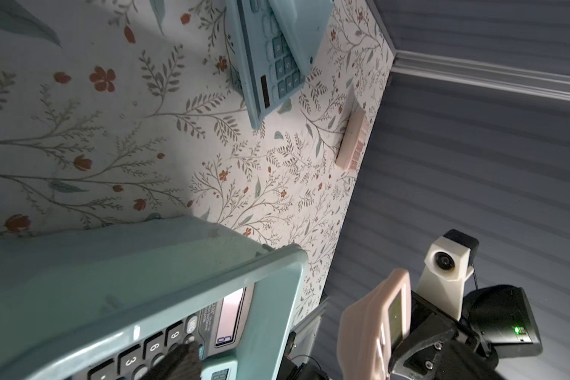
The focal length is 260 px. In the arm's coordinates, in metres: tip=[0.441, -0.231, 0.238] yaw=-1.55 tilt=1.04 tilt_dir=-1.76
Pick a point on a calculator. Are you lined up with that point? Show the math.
Calculator: at (267, 79)
Spot straight below the gripper: (57, 186)
Error right in the image ≈ 0.200 m
Error up in the image ≈ 0.034 m
Image right, in the arm's axes = (cos(yaw), sin(yaw)) = (cos(-1.55), sin(-1.55)) = (0.021, -1.000)
Image up, in the arm's axes = (-sin(yaw), cos(yaw)) = (1.000, 0.021)
Move = error right × image right + error up × image up = 0.200 × (0.021, -1.000) + 0.034 × (1.000, 0.021) = (0.038, -0.199) m
Target = tip + move = (0.441, -0.231) + (0.038, -0.199) = (0.479, -0.430) m
Length of the move = √(0.038² + (-0.199)²) = 0.203 m
Lined up (within 0.02 m)? 0.203 ≥ 0.02, so no
